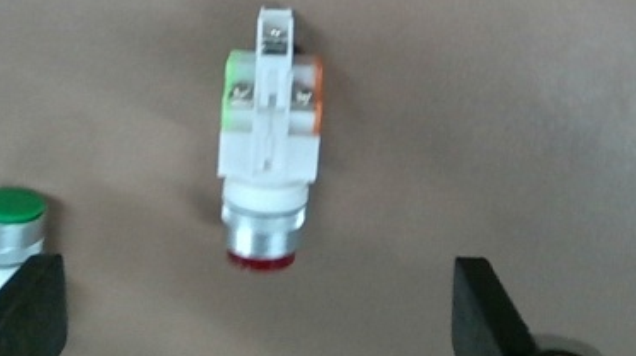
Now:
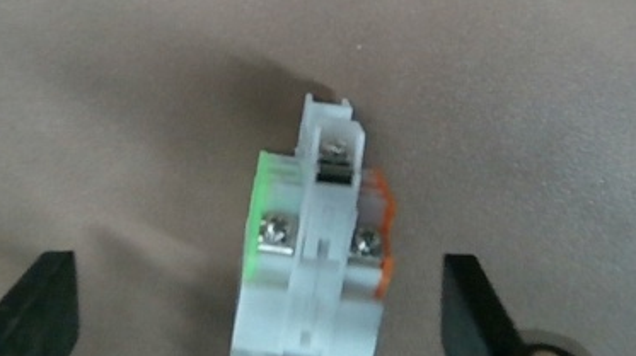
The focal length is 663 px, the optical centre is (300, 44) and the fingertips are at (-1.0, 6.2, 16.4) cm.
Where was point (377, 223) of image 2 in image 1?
[311, 83]
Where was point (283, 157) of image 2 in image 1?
[248, 51]
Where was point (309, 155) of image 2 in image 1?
[258, 40]
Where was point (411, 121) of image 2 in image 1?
[341, 21]
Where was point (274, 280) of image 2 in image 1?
[242, 127]
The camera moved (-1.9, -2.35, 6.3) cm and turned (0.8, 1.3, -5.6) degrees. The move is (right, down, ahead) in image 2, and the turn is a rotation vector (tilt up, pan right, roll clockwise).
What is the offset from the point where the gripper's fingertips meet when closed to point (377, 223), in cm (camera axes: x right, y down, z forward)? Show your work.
Same point in image 1: (311, 83)
Lens distortion: small
Without the rotation = (311, 83) rotated by (-0.8, -1.3, 5.6) degrees = (292, 92)
Shift in y = 92 - 223 = -131 px
Pixels from centre = 92 - 44 = 48 px
Depth = (focal length * move down - pixels from centre * move ahead) / shift = (663 * (-2.35) - 48 * 6.3) / (-131) = (-1558.05 - 302.4) / (-131) = -1860.45 / (-131) = 14.2 cm
Right of the camera = (x - centre x) * depth / focal length = (377 - 300) * 14.2 / 663 = 1.6 cm
Down from the camera = (y - centre y) * depth / focal length = (223 - 44) * 14.2 / 663 = 3.8 cm
Offset = (right, down, depth) - fingertips = (1.6, 3.8, 14.2) - (-1.0, 6.2, 16.4) = (2.6, -2.4, -2.2) cm
If I closed now, would that point be between the fingertips? no
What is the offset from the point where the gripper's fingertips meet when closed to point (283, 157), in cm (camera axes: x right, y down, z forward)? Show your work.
Same point in image 1: (248, 51)
Lens distortion: small
Without the rotation = (248, 51) rotated by (-0.8, -1.3, 5.6) degrees = (232, 54)
Shift in y = 54 - 157 = -103 px
Pixels from centre = 54 - 44 = 10 px
Depth = (focal length * move down - pixels from centre * move ahead) / shift = (663 * (-2.35) - 10 * 6.3) / (-103) = (-1558.05 - 63) / (-103) = -1621.05 / (-103) = 15.7 cm
Right of the camera = (x - centre x) * depth / focal length = (283 - 300) * 15.7 / 663 = -0.4 cm
Down from the camera = (y - centre y) * depth / focal length = (157 - 44) * 15.7 / 663 = 2.7 cm
Offset = (right, down, depth) - fingertips = (-0.4, 2.7, 15.7) - (-1.0, 6.2, 16.4) = (0.6, -3.5, -0.7) cm
If I closed now, would that point be between the fingertips? no
